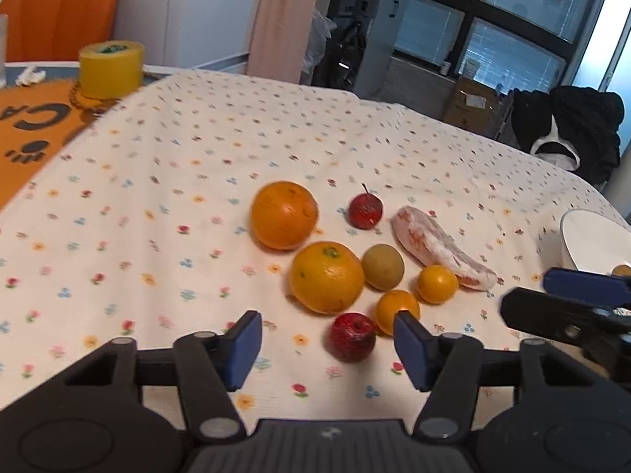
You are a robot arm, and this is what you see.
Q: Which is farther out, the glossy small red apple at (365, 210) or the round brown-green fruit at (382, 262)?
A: That would be the glossy small red apple.
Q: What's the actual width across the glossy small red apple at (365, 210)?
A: Close to 24mm.
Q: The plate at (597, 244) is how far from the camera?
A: The plate at (597, 244) sits about 310mm away.
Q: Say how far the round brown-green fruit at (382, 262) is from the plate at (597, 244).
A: approx 260mm
